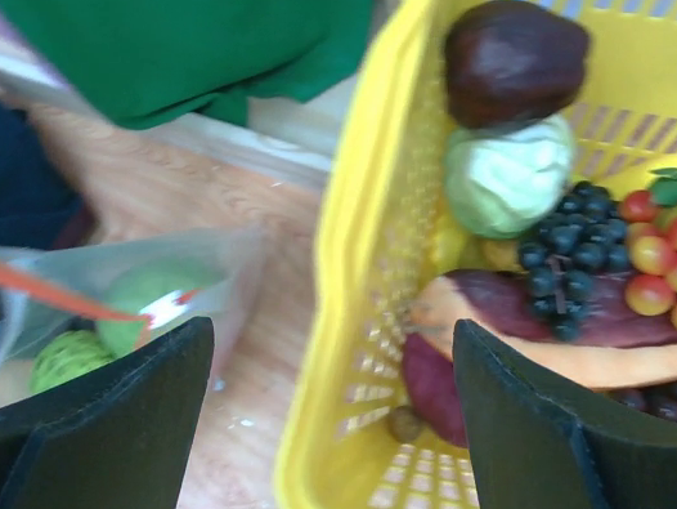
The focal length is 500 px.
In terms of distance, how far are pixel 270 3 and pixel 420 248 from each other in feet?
0.808

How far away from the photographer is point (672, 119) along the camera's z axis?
13.55 inches

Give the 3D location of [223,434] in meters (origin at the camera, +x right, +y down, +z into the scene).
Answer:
(-0.097, 0.152, 0.420)

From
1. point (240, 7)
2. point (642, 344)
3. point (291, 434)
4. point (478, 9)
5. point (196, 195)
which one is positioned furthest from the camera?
point (196, 195)

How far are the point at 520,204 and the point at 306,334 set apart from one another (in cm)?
21.3

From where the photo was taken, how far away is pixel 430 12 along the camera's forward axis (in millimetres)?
244

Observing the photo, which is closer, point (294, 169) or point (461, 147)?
point (461, 147)

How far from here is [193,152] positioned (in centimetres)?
50.5

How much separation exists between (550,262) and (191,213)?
1.081 feet

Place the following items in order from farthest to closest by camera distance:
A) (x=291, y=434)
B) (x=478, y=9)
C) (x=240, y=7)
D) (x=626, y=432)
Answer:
(x=240, y=7) → (x=478, y=9) → (x=291, y=434) → (x=626, y=432)

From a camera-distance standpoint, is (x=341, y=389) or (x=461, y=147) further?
(x=461, y=147)

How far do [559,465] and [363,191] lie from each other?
0.154 metres

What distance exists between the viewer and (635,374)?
30.2 centimetres

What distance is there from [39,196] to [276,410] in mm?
289

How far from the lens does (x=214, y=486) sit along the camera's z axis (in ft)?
1.341

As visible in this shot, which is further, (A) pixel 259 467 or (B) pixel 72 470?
(A) pixel 259 467

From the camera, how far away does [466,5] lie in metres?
0.297

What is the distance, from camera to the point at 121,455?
0.092 metres

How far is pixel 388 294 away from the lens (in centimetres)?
27.1

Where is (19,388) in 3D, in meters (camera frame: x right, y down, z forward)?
(-0.235, 0.099, 0.370)

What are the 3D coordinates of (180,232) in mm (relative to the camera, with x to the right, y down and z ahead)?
(-149, -21, 479)

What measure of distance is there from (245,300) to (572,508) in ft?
1.286

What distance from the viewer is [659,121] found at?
0.349 metres
